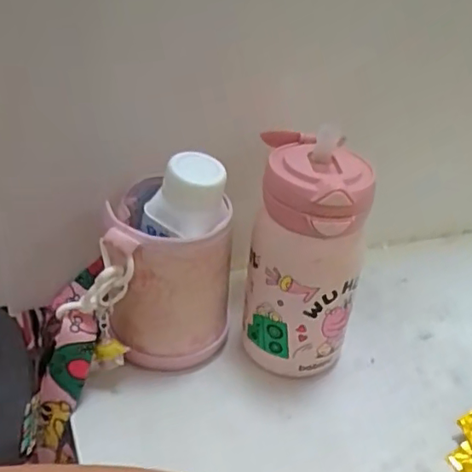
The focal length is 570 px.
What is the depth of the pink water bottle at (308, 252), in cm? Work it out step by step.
Edges: (323, 128), (297, 377)
Real span ≈ 18.9 cm
Span in pixels = √((323 − 297)² + (377 − 128)²) = 250 px
Depth = focal length × real span / span in pixels = 570 × 18.9 / 250 = 43.1 cm
